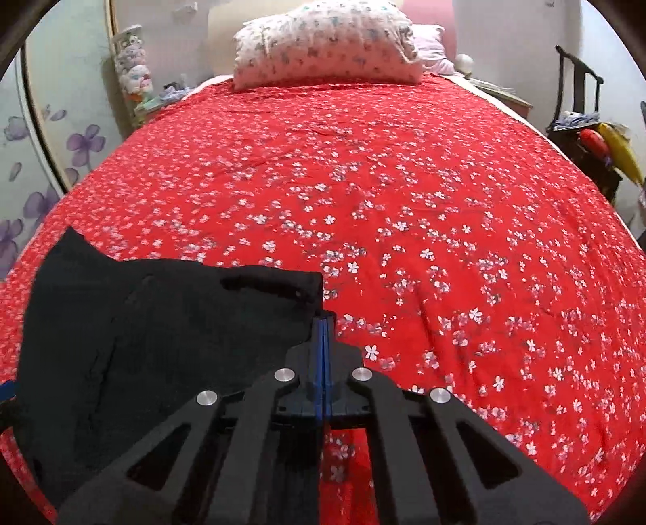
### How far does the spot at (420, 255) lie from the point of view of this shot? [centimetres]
18.9 centimetres

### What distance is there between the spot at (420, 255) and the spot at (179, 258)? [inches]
8.4 inches

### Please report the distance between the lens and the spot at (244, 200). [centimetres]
25.6 centimetres

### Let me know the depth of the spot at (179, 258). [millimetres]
205 millimetres

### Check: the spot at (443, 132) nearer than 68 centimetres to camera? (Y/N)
Y

